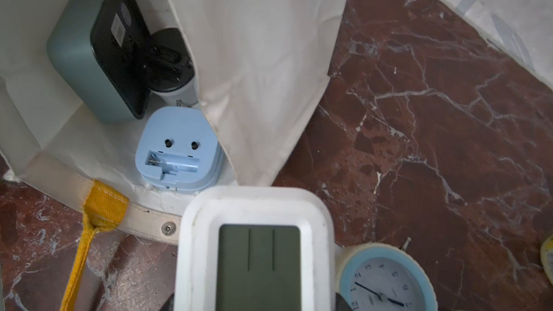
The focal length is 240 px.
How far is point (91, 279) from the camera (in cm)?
25.7
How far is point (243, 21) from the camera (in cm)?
14.4
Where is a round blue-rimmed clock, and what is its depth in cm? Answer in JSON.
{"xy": [388, 295], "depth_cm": 20.4}
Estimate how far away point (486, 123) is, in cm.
31.1
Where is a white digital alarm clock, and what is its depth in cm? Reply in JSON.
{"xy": [257, 284], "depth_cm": 7.7}
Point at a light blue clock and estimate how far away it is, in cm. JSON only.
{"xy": [178, 151], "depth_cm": 26.5}
